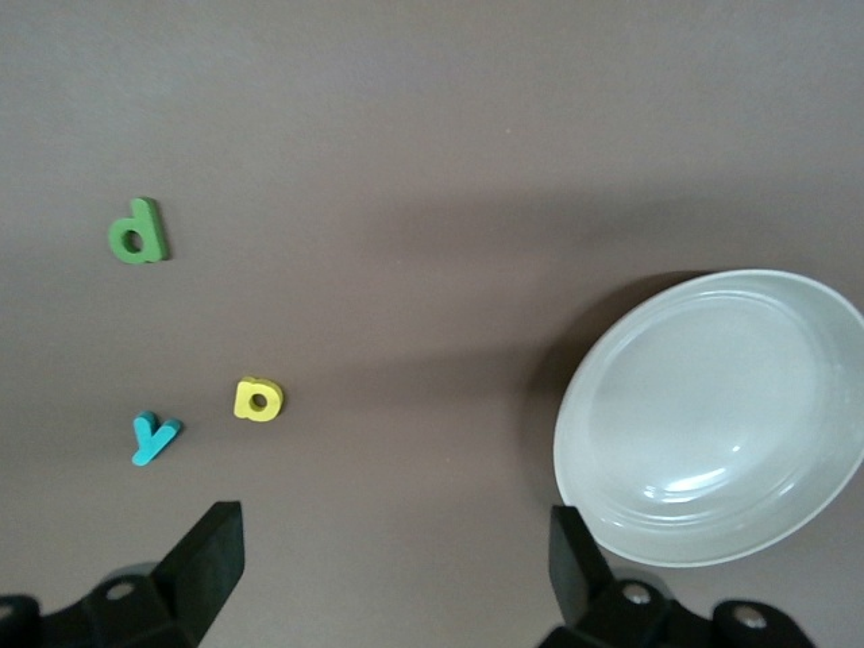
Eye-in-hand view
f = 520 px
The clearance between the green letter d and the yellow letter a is 76 millimetres.
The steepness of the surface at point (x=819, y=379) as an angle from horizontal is 16°.
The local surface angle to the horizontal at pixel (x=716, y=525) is 23°.
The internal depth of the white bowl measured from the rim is 19 millimetres.
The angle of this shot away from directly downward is 19°.
